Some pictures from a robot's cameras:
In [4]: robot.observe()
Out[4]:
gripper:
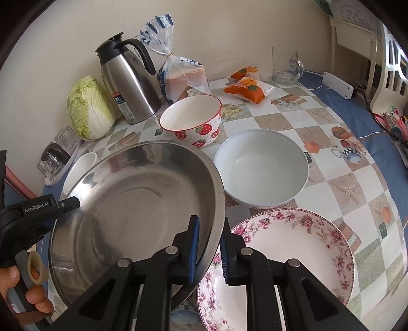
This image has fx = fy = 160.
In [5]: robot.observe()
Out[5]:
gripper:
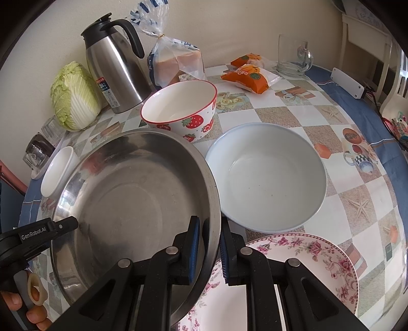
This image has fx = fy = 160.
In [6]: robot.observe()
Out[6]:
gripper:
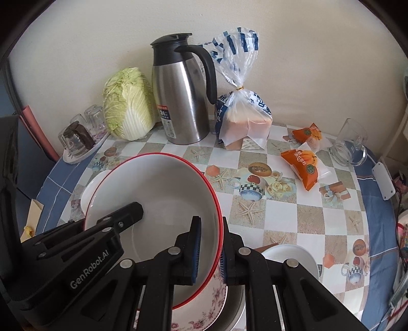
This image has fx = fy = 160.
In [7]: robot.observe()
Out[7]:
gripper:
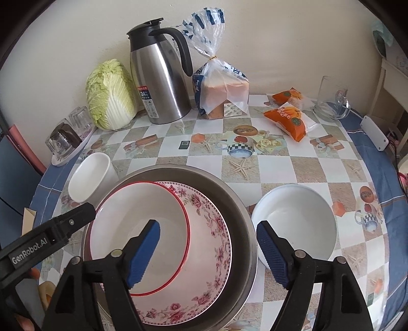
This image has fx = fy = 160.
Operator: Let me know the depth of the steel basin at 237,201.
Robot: The distance from the camera to the steel basin at 237,201 is 17.1 cm.
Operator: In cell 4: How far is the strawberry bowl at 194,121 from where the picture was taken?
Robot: The depth of the strawberry bowl at 194,121 is 31.9 cm.
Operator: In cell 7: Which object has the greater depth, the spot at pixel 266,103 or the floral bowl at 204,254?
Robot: Of the spot at pixel 266,103 and the floral bowl at 204,254, the one sitting further away is the spot at pixel 266,103.
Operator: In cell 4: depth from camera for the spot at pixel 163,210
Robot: The distance from the camera to the spot at pixel 163,210 comes out to 16.2 cm.
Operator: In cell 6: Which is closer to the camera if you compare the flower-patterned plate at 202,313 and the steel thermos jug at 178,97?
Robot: Between the steel thermos jug at 178,97 and the flower-patterned plate at 202,313, the nearer to the camera turns out to be the flower-patterned plate.
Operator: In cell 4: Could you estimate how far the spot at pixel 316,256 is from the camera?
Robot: From where the picture was taken, the spot at pixel 316,256 is about 13.6 cm away.
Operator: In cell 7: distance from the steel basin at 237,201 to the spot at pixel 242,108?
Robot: The 3D distance between the steel basin at 237,201 and the spot at pixel 242,108 comes to 24.8 cm.
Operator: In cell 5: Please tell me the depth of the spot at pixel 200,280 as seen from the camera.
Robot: Relative to the camera, the spot at pixel 200,280 sits at a depth of 8.4 cm.
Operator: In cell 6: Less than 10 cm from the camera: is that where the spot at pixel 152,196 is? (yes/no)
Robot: no
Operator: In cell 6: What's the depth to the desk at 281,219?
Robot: The desk at 281,219 is at a depth of 26.1 cm.
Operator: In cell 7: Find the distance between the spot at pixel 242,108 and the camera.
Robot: The spot at pixel 242,108 lies at roughly 32.6 cm from the camera.
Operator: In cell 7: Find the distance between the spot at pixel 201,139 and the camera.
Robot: The camera sees the spot at pixel 201,139 at a depth of 32.1 cm.
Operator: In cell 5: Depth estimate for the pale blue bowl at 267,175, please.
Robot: The camera is separated from the pale blue bowl at 267,175 by 16.1 cm.
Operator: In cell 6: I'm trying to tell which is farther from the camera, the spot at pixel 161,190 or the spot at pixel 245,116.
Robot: Between the spot at pixel 245,116 and the spot at pixel 161,190, the one that lies farther from the camera is the spot at pixel 245,116.
